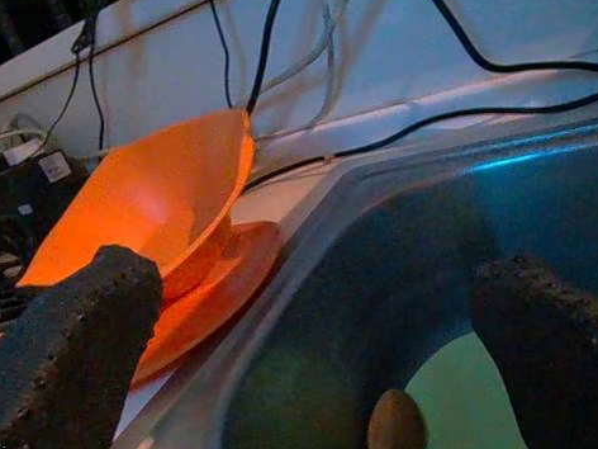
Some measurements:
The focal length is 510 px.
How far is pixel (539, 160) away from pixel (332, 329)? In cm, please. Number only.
21.0
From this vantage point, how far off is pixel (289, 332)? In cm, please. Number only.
30.5
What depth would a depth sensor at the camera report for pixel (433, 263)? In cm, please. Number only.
42.4
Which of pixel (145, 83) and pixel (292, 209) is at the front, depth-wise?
pixel (292, 209)
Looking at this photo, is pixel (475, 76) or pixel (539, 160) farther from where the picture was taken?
pixel (475, 76)
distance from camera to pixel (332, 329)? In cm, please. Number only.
34.5
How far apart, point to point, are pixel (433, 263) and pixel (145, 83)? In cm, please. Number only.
41.6
